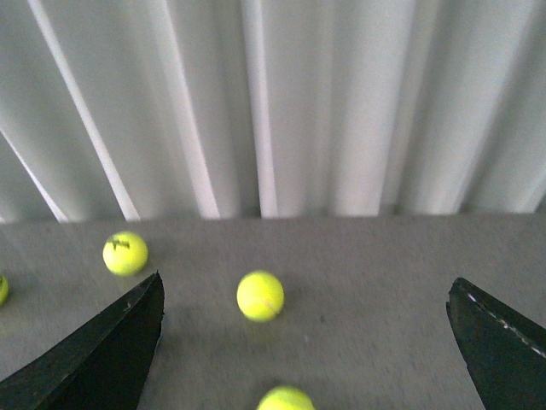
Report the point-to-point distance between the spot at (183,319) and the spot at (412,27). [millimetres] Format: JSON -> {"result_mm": 518}
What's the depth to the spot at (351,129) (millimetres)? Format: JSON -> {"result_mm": 561}
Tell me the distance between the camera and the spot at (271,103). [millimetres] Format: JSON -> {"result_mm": 505}
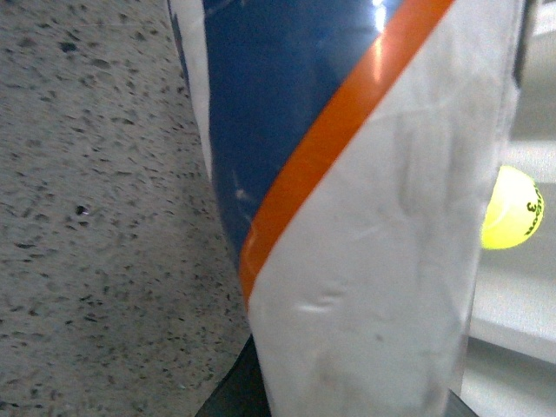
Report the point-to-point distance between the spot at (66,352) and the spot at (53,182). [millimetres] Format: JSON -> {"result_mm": 49}
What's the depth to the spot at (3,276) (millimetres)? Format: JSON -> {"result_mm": 86}
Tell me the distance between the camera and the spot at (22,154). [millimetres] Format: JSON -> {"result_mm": 87}
